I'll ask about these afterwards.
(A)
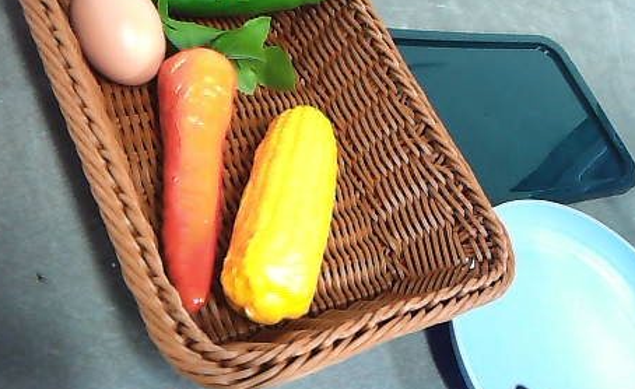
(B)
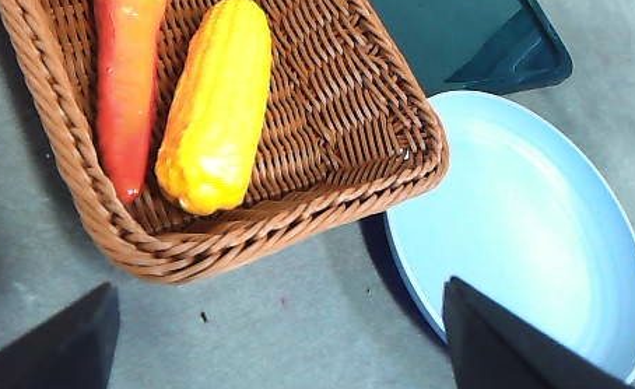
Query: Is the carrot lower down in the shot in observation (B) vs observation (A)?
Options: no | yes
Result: no
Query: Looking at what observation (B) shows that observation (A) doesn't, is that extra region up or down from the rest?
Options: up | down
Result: down
